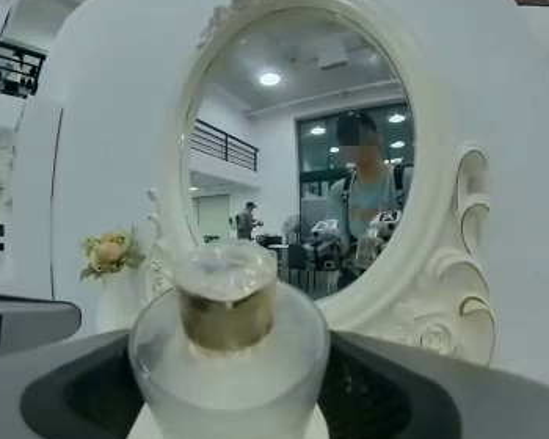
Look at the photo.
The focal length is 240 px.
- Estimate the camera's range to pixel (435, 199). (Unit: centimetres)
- 27.0 cm
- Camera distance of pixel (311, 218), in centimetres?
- 39.6 cm
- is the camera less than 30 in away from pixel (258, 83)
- Yes
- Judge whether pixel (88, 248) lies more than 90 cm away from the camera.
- No
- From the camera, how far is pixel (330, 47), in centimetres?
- 36.2 cm
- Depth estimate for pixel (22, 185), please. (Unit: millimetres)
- 903 mm
